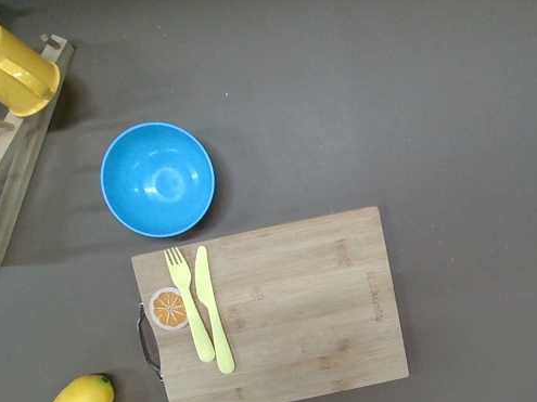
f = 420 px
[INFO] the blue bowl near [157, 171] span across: 13 cm
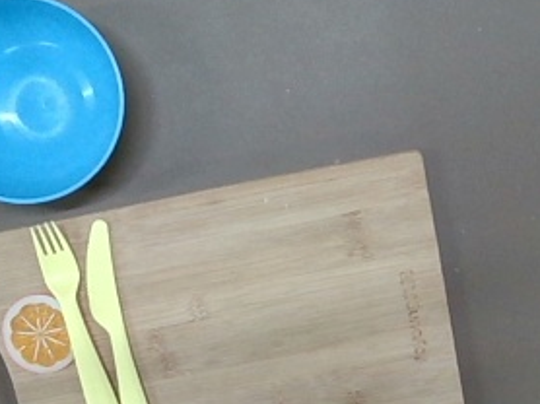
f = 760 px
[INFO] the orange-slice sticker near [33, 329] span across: 5 cm
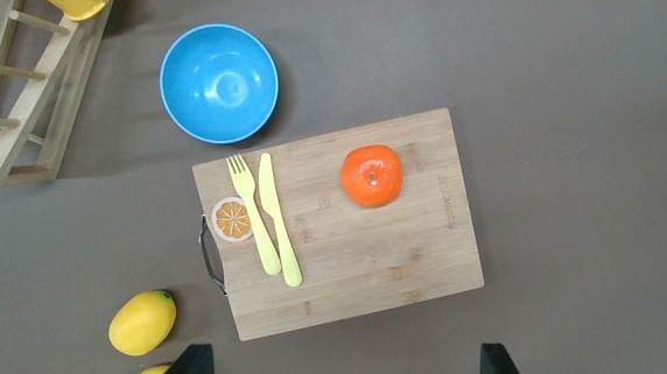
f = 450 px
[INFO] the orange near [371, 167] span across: 7 cm
